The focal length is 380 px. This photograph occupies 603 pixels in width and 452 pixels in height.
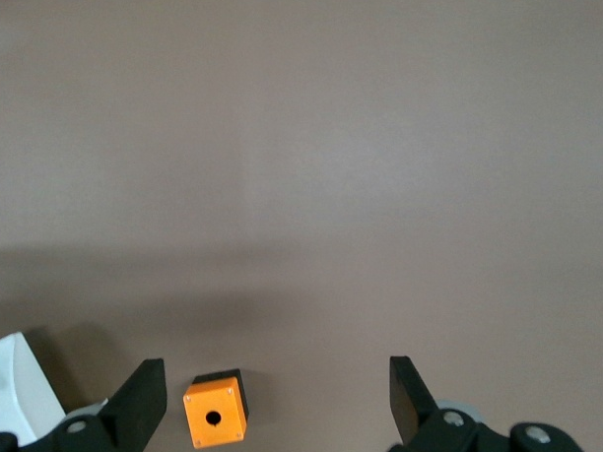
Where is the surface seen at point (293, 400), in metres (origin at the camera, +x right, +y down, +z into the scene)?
(-0.013, 0.275, 0.599)

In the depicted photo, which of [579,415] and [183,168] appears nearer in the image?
[183,168]

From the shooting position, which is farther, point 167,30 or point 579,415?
point 579,415

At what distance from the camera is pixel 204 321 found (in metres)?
0.59

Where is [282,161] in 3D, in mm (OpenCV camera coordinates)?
(-29, -95, 567)

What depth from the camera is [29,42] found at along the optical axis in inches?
21.56

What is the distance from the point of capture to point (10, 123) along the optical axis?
0.56 m

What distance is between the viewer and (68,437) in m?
0.10

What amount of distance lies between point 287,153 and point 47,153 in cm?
35.5

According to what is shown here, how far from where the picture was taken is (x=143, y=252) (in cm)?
57.7

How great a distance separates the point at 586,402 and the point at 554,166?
0.38 meters

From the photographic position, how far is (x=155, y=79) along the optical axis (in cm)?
55.4

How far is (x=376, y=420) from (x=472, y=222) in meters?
0.35

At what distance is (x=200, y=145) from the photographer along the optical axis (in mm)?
564

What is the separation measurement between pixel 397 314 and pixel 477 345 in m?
0.14

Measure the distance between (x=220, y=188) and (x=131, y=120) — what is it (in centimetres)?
16.4

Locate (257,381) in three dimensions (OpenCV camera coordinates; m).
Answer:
(-0.069, 0.244, 0.596)

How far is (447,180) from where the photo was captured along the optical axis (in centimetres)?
57.2

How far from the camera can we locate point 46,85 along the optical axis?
0.55 meters

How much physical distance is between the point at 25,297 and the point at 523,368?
78.3 cm
